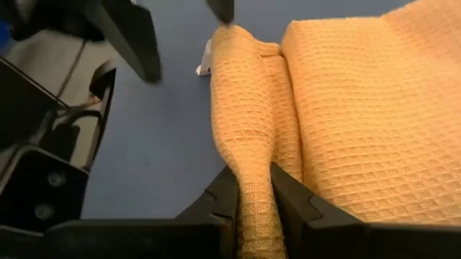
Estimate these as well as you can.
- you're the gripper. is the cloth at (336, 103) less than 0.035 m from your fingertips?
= No
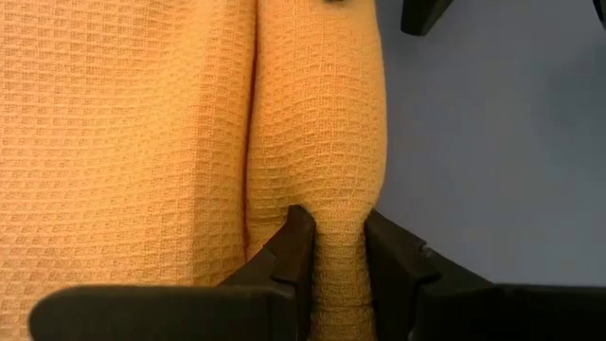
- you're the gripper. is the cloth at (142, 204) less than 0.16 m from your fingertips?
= Yes
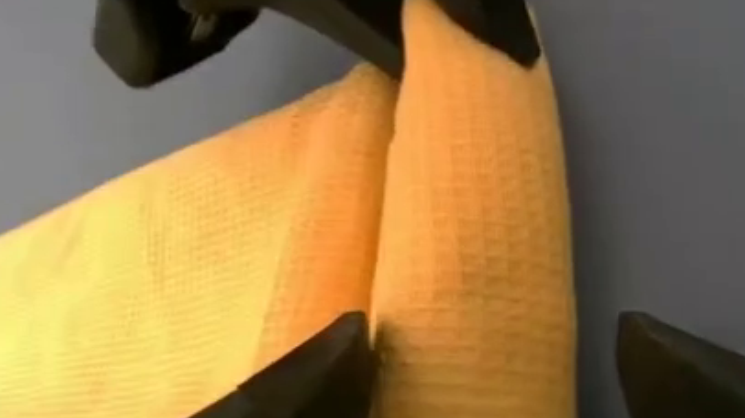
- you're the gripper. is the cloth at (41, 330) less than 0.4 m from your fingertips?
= Yes
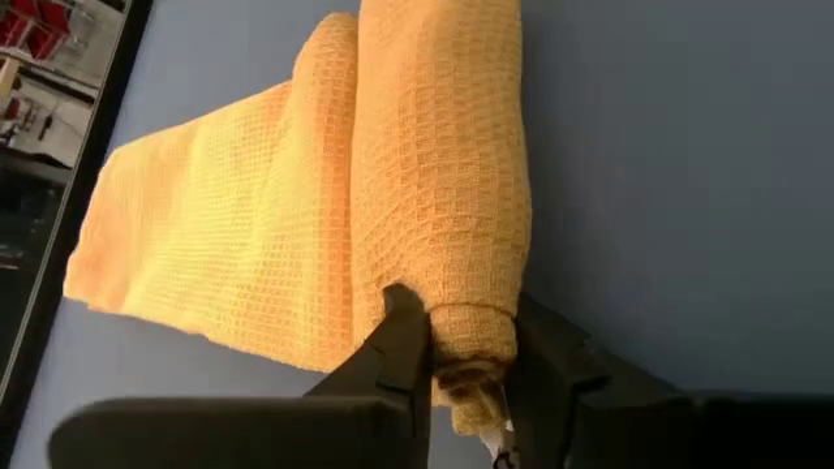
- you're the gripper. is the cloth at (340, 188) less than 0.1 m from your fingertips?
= Yes
